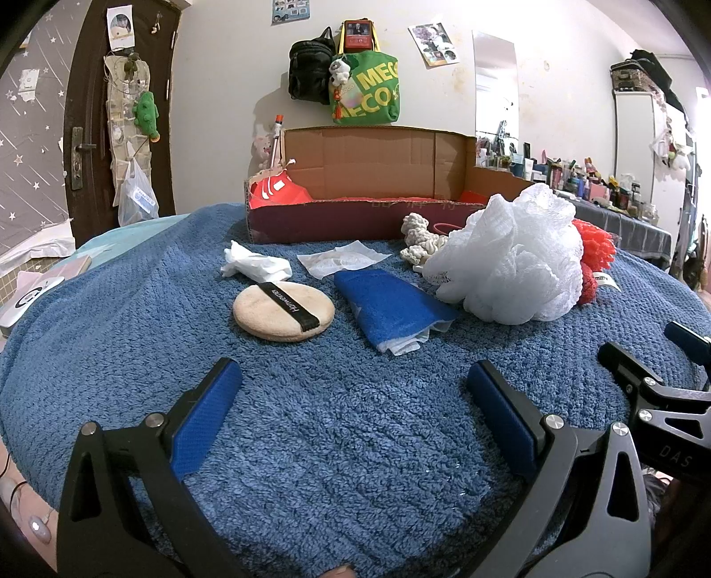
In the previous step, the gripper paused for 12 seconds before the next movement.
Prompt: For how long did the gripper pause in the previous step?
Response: 12 seconds

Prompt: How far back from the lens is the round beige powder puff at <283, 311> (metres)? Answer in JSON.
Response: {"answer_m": 0.132}

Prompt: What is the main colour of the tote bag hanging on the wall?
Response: The tote bag is mainly green.

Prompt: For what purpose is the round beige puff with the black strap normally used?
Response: Applying face powder

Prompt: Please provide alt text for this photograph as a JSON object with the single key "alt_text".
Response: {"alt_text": "Gripper jaws in front of a textured blue surface holding assorted soft items and an open cardboard box, with a bedroom behind."}

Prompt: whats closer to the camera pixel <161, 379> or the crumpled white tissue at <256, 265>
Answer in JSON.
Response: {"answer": "pixel <161, 379>"}

